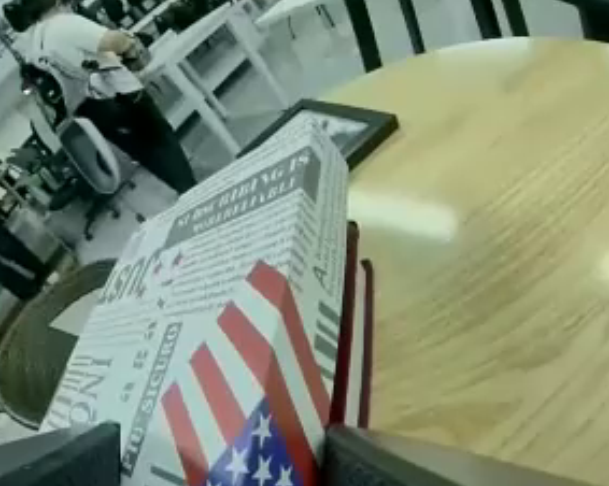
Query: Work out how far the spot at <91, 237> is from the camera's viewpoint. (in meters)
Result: 2.287 meters
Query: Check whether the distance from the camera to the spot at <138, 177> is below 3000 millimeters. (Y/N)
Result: Y
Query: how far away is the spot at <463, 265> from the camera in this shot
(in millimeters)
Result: 202 millimeters
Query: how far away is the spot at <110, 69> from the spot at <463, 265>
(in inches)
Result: 65.4 inches
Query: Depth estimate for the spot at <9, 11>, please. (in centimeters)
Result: 131.4 centimeters
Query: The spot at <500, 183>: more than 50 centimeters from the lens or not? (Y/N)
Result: N
